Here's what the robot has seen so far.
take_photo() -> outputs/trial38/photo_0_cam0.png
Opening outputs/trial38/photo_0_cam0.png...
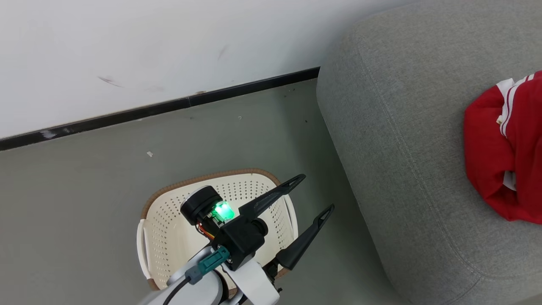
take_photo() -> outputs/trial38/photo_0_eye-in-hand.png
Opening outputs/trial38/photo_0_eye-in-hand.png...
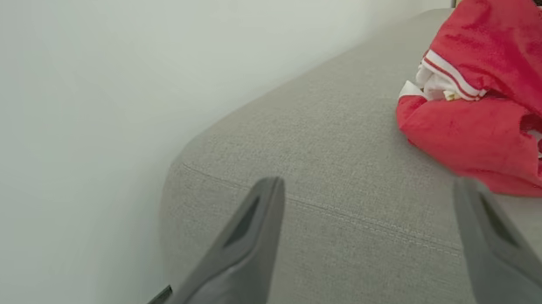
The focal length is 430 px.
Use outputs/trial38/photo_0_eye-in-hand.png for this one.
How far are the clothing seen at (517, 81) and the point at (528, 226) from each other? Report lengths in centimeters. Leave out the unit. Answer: 12.6
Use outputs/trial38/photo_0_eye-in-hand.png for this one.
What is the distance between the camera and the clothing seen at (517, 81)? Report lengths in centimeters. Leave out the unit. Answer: 33.5
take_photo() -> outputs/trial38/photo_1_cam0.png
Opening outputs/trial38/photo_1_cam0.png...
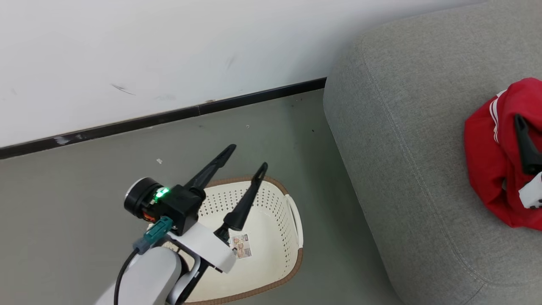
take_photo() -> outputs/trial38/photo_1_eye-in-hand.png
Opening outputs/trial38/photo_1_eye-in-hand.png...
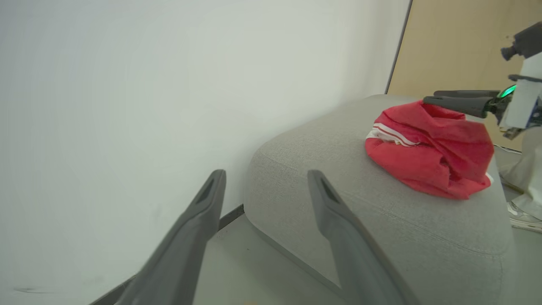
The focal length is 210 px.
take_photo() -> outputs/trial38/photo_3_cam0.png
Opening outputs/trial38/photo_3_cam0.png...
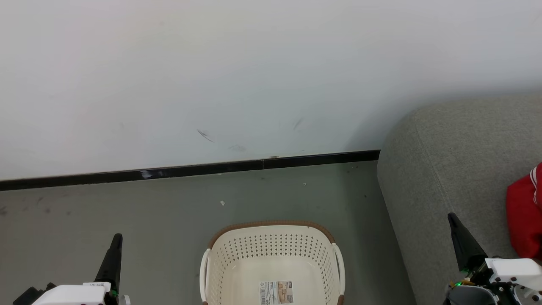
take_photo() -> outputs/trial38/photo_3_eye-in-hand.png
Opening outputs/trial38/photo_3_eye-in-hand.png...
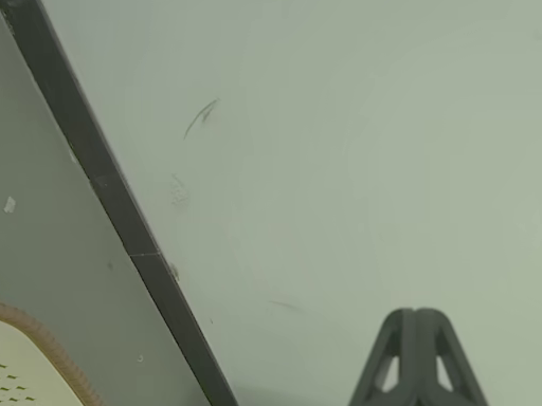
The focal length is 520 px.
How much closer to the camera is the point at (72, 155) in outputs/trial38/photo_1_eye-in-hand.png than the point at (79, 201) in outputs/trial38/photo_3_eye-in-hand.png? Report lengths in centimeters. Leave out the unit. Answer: 35.2
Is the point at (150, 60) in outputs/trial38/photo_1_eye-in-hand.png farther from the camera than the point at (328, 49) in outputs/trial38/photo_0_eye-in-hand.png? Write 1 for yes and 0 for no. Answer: 0
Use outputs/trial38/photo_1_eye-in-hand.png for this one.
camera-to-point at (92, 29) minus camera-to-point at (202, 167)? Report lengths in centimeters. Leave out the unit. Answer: -26.6
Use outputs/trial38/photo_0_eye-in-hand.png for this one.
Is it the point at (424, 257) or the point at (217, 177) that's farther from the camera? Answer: point at (217, 177)
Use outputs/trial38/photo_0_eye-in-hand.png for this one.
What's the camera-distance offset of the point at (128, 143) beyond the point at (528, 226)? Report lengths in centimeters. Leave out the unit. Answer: 29.0
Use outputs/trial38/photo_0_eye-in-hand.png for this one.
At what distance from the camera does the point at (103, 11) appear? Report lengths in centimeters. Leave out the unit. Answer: 53.0
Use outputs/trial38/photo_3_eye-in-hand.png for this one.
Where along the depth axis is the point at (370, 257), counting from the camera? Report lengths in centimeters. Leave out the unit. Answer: 62.1
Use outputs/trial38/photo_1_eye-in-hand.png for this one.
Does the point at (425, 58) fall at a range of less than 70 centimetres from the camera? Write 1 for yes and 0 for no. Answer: 0
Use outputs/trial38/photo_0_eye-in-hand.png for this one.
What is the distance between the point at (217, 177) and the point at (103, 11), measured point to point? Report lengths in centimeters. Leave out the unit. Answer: 23.1
